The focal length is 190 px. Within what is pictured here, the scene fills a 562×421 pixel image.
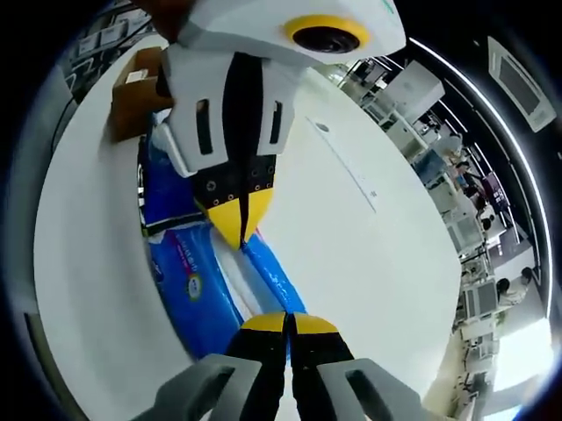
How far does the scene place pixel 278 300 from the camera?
12.3 centimetres

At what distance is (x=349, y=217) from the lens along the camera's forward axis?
29.1 centimetres

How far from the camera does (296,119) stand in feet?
1.23

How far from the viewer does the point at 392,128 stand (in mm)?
2395

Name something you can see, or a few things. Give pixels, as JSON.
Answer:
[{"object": "brown box", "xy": [132, 83]}]

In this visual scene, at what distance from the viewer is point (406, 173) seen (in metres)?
0.61

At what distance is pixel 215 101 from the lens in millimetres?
61

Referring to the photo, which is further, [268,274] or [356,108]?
[356,108]

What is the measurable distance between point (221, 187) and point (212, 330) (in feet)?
0.29

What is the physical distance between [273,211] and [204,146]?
6.25 inches

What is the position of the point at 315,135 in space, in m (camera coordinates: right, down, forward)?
(0.058, -0.201, 0.376)

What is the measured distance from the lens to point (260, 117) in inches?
3.36

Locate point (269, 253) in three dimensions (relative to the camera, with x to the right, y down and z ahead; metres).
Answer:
(-0.016, 0.022, 0.144)

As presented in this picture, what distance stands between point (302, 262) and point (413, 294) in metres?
0.26

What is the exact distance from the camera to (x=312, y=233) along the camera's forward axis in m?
0.24

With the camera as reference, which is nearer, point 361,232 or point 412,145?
point 361,232

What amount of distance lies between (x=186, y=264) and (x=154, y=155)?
0.320 ft

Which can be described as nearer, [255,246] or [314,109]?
[255,246]
